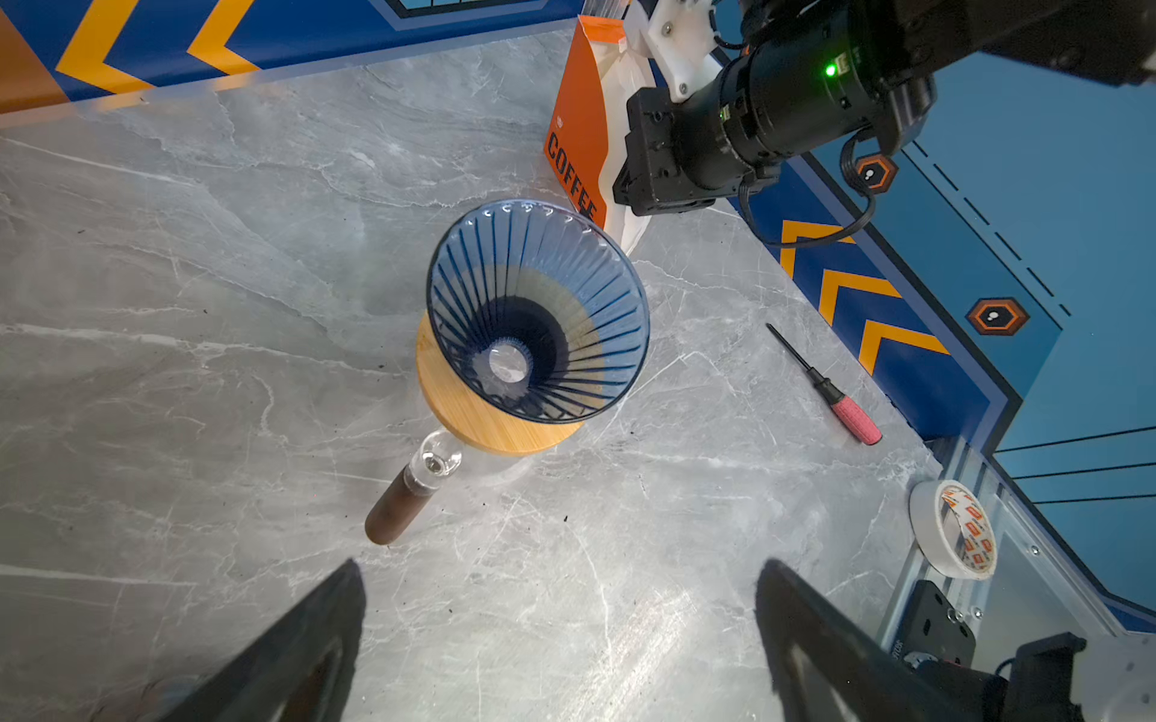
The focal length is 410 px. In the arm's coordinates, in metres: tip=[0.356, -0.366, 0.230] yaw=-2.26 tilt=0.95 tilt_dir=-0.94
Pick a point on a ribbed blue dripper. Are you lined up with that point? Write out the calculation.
Ribbed blue dripper: pixel (538, 313)
Spot straight below the gripper: (453, 569)
Error right in the picture ≈ 0.017 m
Error up in the picture ≈ 0.118 m
Picture right, in the arm's axes = (cos(yaw), sin(yaw)) = (cos(-2.26), sin(-2.26)) = (-0.636, -0.772)
Picture up, in the arm's axes = (-sin(yaw), cos(yaw)) = (0.772, -0.636)
Move = error right · picture right + error up · picture up = 0.017 · (-0.636, -0.772) + 0.118 · (0.772, -0.636) = (0.080, -0.088) m
Goal = tip + move = (0.356, -0.366) + (0.080, -0.088) = (0.436, -0.454) m
Distance to move = √(0.080² + (-0.088)²) = 0.119 m
Lined up (within 0.02 m)? 0.119 ≥ 0.02, so no
